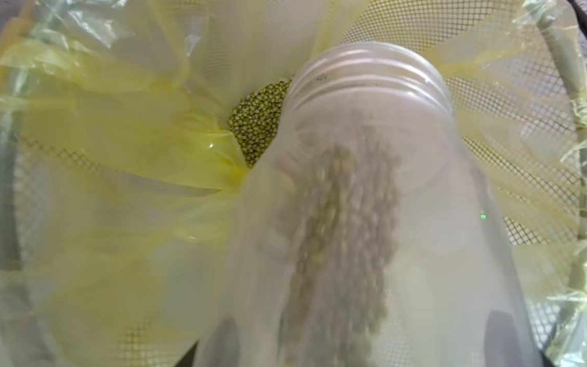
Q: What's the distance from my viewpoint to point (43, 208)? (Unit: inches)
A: Around 5.4 in.
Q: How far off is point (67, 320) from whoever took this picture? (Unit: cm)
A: Point (67, 320) sits about 13.7 cm away.
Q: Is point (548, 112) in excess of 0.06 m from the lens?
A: Yes
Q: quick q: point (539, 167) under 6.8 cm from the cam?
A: No
